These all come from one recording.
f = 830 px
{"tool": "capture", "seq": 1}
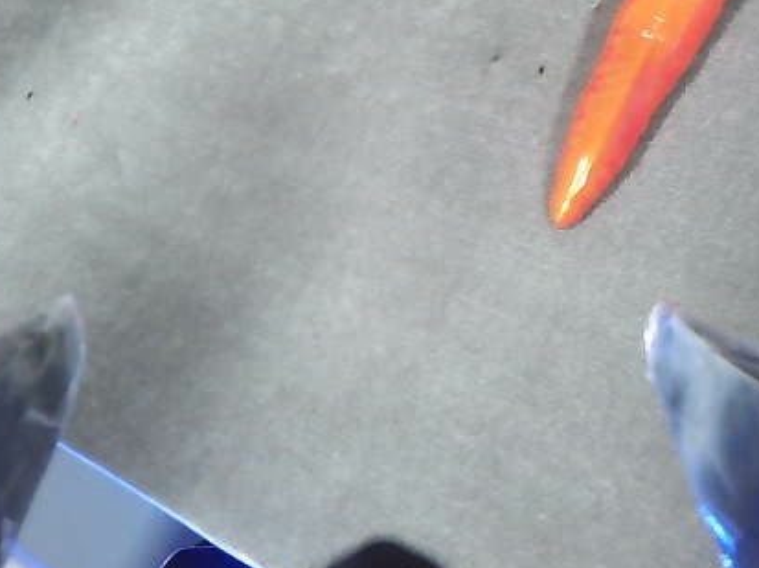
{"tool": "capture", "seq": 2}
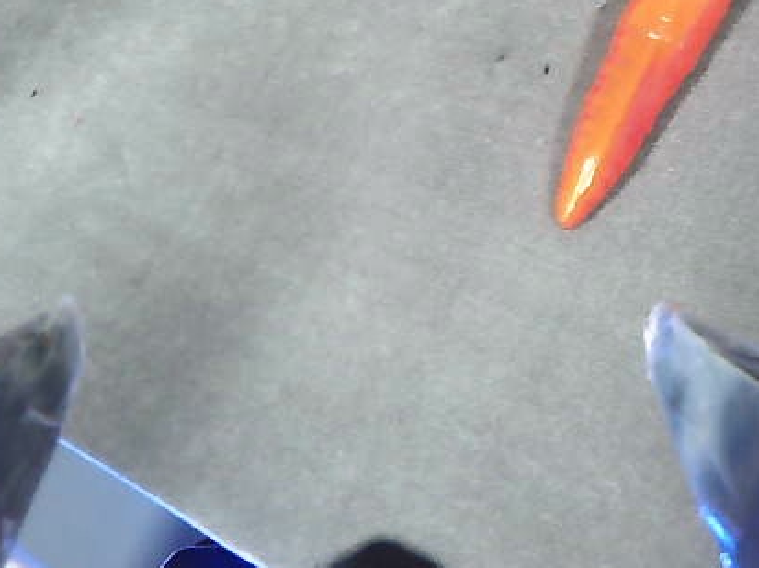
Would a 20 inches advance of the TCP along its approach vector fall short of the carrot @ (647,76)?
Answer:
No.
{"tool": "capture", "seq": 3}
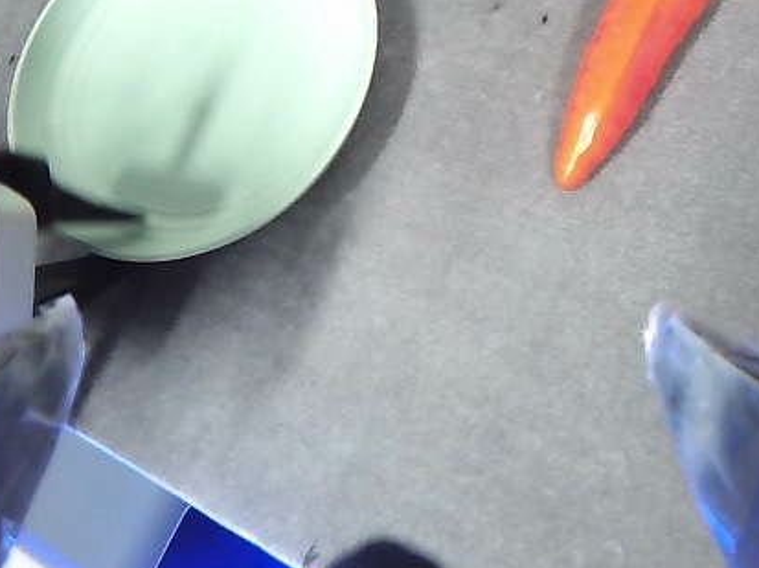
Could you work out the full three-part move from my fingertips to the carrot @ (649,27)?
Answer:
Right by 4.4 inches, up by 0.2 inches, forward by 8.4 inches.
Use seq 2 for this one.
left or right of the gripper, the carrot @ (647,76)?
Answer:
Right.
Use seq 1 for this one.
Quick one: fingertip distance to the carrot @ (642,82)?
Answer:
10.2 inches.
